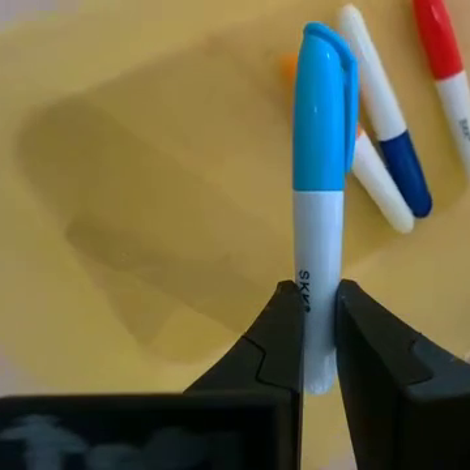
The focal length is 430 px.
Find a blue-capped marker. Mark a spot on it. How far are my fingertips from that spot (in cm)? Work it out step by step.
Where the fingertips would meet: at (325, 307), depth ≈ 10.9 cm
Blue-capped marker: at (327, 73), depth ≈ 9.8 cm
Forward = object depth - fingertip depth = 9.8 - 10.9 = -1.1 cm
Right of the fingertips ≈ -0.1 cm
Down from the fingertips ≈ -5.6 cm
Straight-line distance = √(forward² + right² + down²) = √((-1.1)² + (-0.1)² + (-5.6)²) = 5.7 cm
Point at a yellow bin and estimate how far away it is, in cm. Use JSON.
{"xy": [80, 136], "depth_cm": 14.0}
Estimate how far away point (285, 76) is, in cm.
15.9
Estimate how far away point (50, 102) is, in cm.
13.4
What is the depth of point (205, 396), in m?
0.036
